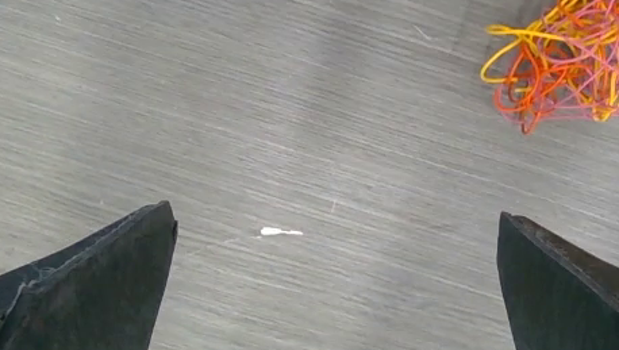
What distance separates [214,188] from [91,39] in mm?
113

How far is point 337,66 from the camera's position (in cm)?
34.1

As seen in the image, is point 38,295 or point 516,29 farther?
point 516,29

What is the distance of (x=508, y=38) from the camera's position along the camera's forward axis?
0.33 m

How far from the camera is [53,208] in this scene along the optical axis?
370 mm

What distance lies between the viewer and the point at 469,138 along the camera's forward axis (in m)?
0.34

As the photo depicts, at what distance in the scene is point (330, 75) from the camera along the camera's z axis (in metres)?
0.34

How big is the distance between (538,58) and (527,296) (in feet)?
0.79

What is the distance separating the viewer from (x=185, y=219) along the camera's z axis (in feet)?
1.20

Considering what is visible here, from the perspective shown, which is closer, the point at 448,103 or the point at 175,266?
the point at 448,103

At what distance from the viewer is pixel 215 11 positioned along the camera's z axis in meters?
0.34

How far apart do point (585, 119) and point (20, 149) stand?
341 mm

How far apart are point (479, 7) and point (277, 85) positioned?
12.5 cm

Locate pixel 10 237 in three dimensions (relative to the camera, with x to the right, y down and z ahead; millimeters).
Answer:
(-186, 38, 376)

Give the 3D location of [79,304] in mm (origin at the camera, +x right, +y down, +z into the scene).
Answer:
(-39, 22, 101)

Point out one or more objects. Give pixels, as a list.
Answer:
- cables (608, 15)

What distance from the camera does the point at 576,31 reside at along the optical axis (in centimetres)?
32.1

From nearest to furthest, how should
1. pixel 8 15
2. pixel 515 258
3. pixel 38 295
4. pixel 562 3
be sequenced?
1. pixel 38 295
2. pixel 515 258
3. pixel 562 3
4. pixel 8 15
